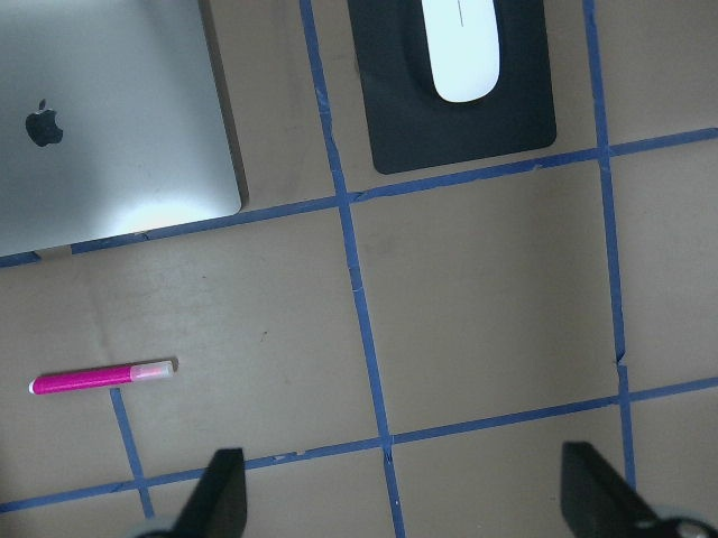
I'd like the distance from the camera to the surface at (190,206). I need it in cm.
It's about 46.4 centimetres away.
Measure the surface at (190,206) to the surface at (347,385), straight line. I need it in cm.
That's roughly 22.1 centimetres.
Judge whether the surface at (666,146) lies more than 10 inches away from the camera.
Yes
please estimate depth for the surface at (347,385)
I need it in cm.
50.5 centimetres.
